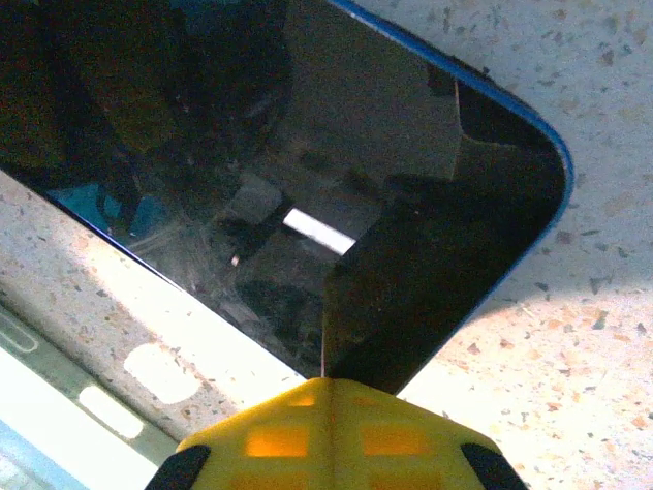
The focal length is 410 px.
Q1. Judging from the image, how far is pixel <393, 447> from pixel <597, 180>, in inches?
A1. It's about 2.5 inches.

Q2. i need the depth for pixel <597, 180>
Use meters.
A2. That's 0.079 meters.

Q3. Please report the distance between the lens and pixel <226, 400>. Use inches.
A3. Estimated at 4.8 inches.

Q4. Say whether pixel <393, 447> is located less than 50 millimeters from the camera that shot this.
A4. No.

